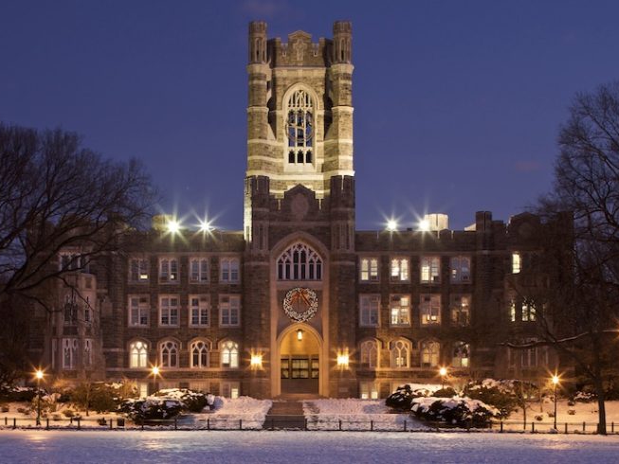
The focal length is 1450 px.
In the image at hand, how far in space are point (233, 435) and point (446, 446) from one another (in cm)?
962

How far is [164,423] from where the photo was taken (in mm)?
62193

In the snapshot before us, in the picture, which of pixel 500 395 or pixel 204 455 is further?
pixel 500 395

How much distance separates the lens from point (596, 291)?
75.8 m

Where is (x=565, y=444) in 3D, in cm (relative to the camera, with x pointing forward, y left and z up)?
(5019, -885, -736)

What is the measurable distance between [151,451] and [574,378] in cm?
3469

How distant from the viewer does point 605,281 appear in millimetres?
67371

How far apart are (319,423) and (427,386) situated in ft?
37.6

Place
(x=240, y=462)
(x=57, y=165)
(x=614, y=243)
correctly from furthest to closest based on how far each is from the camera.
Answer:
(x=614, y=243) → (x=57, y=165) → (x=240, y=462)

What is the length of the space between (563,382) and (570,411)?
7.34 meters

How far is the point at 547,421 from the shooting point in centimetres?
6417

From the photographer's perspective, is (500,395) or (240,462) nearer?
(240,462)

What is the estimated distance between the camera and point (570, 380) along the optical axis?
7431cm

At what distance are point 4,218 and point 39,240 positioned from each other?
188cm

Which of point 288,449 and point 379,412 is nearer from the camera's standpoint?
point 288,449

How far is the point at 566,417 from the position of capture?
66488mm

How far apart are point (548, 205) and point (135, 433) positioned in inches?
947

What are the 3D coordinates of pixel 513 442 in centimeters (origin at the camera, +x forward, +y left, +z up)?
(5125, -719, -744)

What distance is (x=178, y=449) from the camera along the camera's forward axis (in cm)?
4601

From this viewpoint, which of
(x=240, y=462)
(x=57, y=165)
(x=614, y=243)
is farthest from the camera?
(x=614, y=243)

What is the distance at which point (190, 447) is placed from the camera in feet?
154

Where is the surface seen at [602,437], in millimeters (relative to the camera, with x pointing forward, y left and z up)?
(55548, -11202, -7849)

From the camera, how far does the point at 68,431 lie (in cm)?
5605
